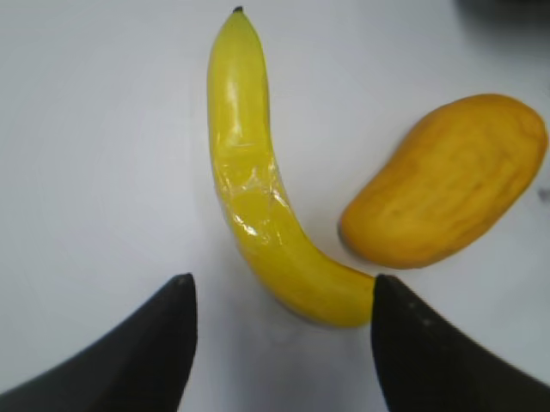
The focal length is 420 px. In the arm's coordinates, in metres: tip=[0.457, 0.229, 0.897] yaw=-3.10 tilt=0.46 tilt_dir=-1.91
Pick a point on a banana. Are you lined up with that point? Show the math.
Banana: pixel (268, 225)
Spot straight below the gripper: (242, 260)
Gap right in the image ≈ 0.013 m
Gap up in the image ≈ 0.019 m
Image right, in the arm's axes = (cos(yaw), sin(yaw)) = (cos(-3.10), sin(-3.10)) = (-0.999, -0.042)
Image up, in the arm's axes = (-sin(yaw), cos(yaw)) = (0.042, -0.999)
Move = gap right · image right + gap up · image up = 0.013 · (-0.999, -0.042) + 0.019 · (0.042, -0.999) = (-0.012, -0.020) m
Target = tip + move = (0.457, 0.229) + (-0.012, -0.020) = (0.445, 0.209) m
Distance to move = √((-0.012)² + (-0.020)²) = 0.023 m
Lined up (within 0.02 m)? 0.023 ≥ 0.02, so no
